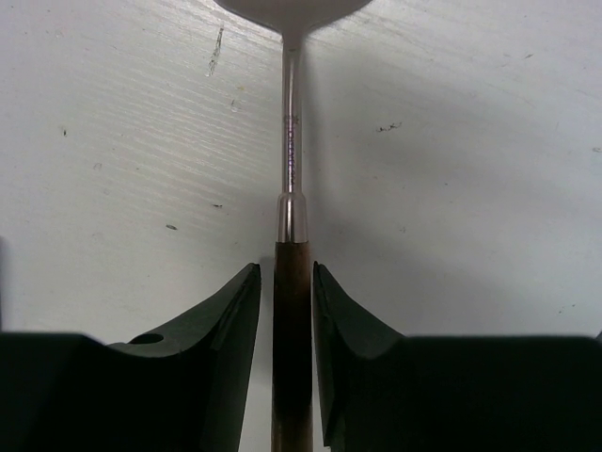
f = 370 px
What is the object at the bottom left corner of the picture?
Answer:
A black gripper finger
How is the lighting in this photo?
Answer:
Dim, with soft shadows
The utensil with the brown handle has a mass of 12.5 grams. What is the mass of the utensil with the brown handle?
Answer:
The utensil with the brown handle has a mass of 12.5 grams.
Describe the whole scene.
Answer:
A utensil with a dark brown handle and a shiny metal shaft lies on a scuffed, whitish surface, with its wider head cut off by the top of the picture. Two black gripper fingers come in from the bottom, one on each side of the handle.
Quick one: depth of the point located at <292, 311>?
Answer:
13.3 cm
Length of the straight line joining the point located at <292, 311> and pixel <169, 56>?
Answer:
9.7 cm
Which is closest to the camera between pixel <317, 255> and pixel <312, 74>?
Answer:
pixel <312, 74>
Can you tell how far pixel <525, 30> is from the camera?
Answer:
11.5 cm
